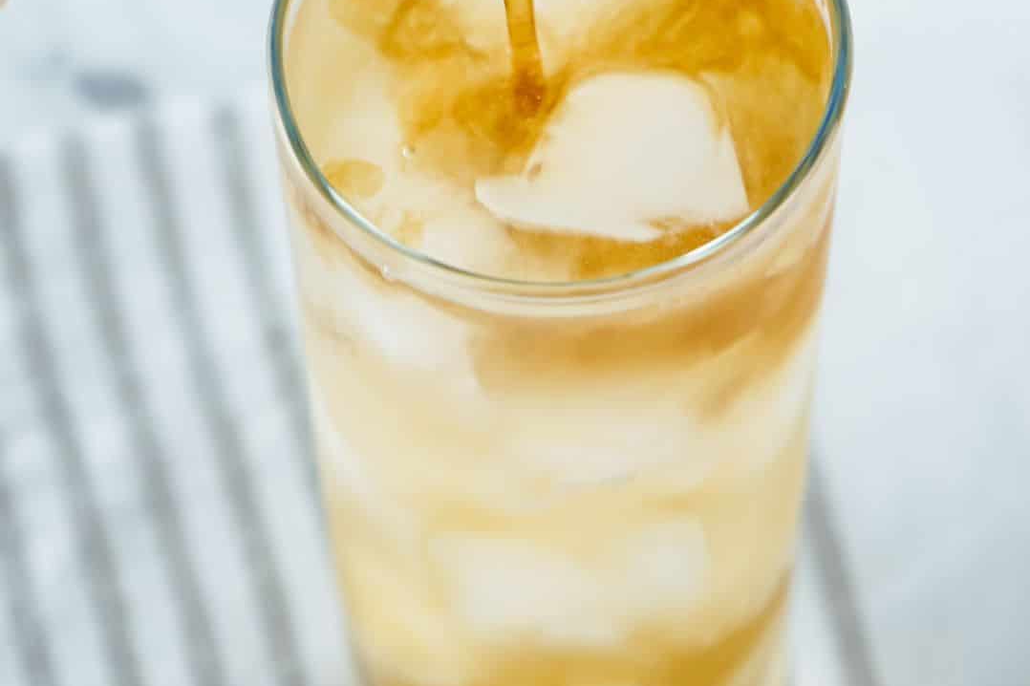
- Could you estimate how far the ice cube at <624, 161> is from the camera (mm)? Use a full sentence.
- In camera coordinates, the ice cube at <624, 161> has a depth of 368 millimetres.
